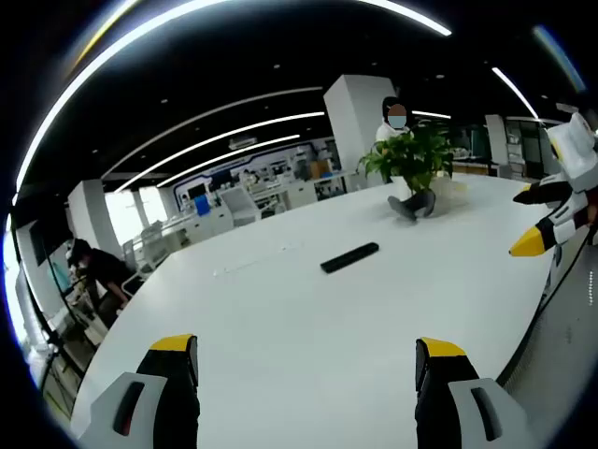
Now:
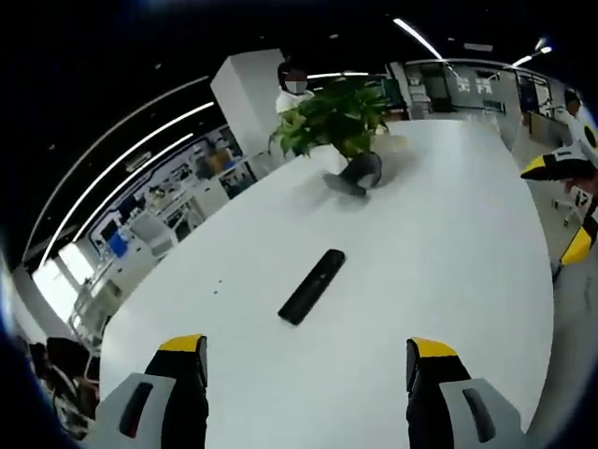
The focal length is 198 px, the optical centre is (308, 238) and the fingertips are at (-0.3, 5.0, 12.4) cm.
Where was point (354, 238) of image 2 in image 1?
[392, 242]
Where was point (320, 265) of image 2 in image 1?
[360, 248]
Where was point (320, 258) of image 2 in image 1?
[363, 245]
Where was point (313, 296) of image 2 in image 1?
[347, 262]
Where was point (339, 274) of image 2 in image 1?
[370, 257]
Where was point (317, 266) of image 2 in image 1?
[358, 248]
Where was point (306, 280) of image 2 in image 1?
[347, 253]
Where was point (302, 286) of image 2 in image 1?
[342, 255]
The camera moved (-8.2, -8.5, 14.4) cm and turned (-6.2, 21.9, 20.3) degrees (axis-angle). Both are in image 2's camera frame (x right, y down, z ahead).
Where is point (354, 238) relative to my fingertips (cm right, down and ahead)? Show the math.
In image 1: (392, 242)
Lens distortion: too large to triangulate
Depth ≈ 37.3 cm
Right of the camera = (x - centre x) * depth / focal length = (354 - 308) * 37.3 / 198 = 8.7 cm
Down from the camera = (y - centre y) * depth / focal length = (238 - 238) * 37.3 / 198 = 0.0 cm
From the fingertips = (right, down, depth) - fingertips = (8.7, 0.0, 37.3) - (-0.3, 5.0, 12.4) = (9.0, -5.0, 24.9) cm
Between the fingers? no
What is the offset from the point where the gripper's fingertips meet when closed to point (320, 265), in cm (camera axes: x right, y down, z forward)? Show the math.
In image 1: (360, 248)
Lens distortion: small
Corrected for the turn = (360, 248) rotated by (6.2, -21.9, -20.3) degrees = (281, 222)
Shift in y = 222 - 265 = -43 px
Pixels from centre = 222 - 238 = -16 px
Depth = (focal length * move down - pixels from centre * move ahead) / shift = (198 * (-8.5) - (-16) * 14.4) / (-43) = (-1683 - (-230.4)) / (-43) = -1452.6 / (-43) = 33.8 cm
Right of the camera ≈ 1.9 cm
Down from the camera ≈ 4.5 cm
From the fingertips = (right, down, depth) - fingertips = (1.9, 4.5, 33.8) - (-0.3, 5.0, 12.4) = (2.2, -0.5, 21.4) cm
Between the fingers? no
